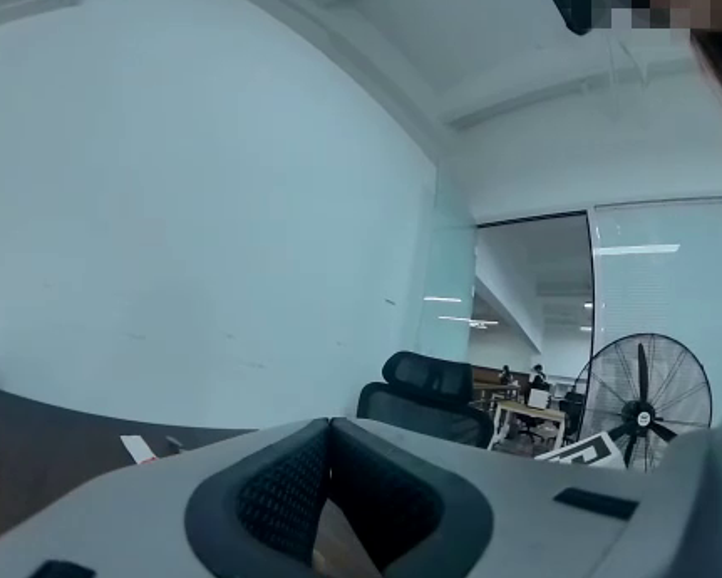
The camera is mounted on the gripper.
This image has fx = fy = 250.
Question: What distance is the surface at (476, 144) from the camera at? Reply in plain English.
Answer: 2.84 m, roughly.

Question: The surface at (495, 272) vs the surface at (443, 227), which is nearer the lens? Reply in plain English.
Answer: It looks like the surface at (443, 227) is nearer.

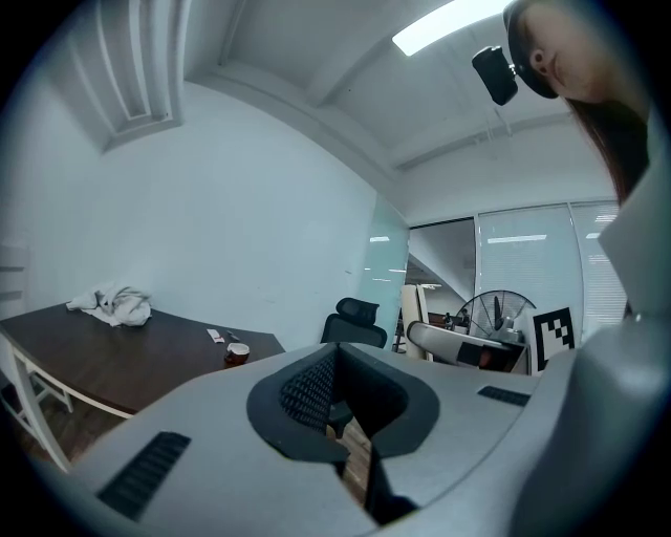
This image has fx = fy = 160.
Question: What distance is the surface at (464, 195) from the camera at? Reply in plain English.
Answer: 2.02 m, roughly.

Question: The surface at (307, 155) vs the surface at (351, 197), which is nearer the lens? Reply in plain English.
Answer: It looks like the surface at (307, 155) is nearer.

